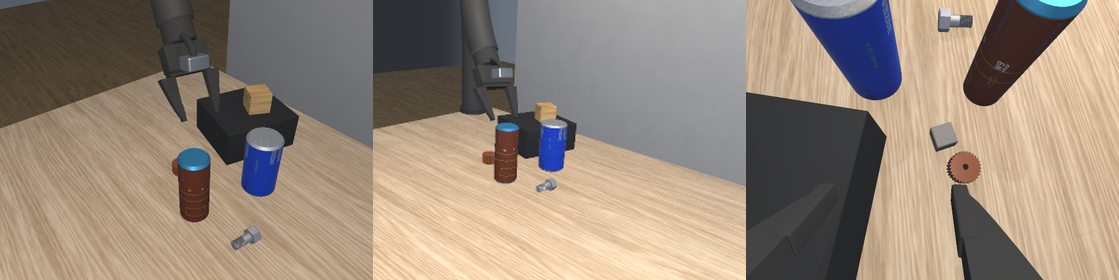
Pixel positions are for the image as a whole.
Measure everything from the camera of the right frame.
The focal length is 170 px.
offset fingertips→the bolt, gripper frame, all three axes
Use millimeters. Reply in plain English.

About 50 mm to the right, 134 mm up and 201 mm forward.

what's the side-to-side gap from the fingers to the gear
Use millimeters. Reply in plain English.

About 62 mm to the right.

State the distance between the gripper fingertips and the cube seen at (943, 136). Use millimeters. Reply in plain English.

Close to 103 mm.

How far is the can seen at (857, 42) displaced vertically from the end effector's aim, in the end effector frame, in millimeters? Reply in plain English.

The can seen at (857, 42) is 88 mm up.

